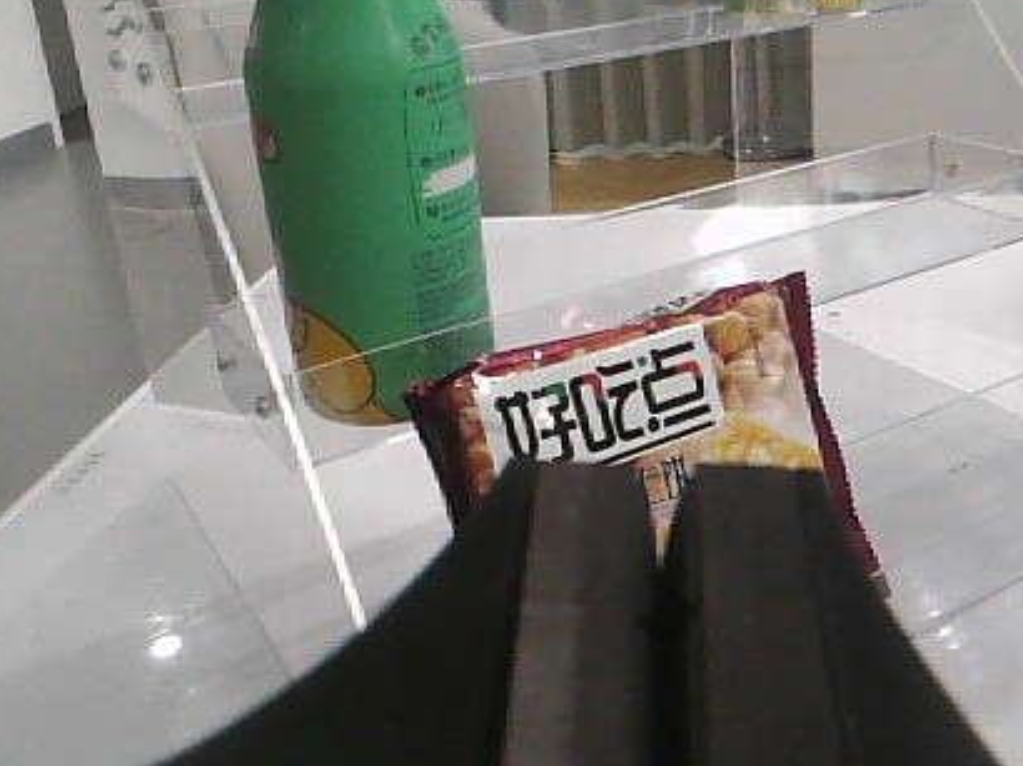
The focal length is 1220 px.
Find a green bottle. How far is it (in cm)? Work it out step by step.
Position in the image: (355, 73)
Endpoints: (248, 88), (457, 53)
Span in the image = √((457 - 248)² + (88 - 53)²) = 212 px
Real span ≈ 6.2 cm
Distance = focal length · real span / span in the image = 1220 · 6.2 / 212 = 35.7 cm
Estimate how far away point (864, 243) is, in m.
0.480
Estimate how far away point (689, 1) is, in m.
0.503
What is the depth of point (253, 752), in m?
0.069
